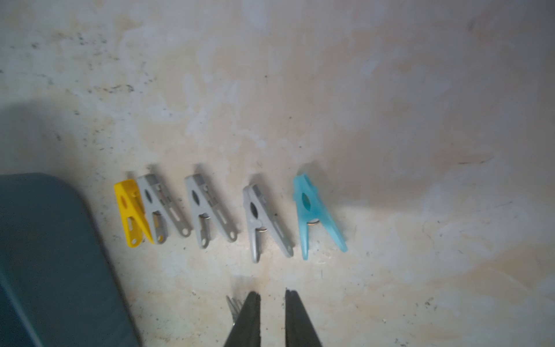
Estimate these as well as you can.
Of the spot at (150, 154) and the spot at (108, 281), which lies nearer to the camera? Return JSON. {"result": "spot at (150, 154)"}
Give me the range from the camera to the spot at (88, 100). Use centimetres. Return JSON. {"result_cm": 15.3}
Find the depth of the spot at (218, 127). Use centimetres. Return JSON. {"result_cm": 13.4}
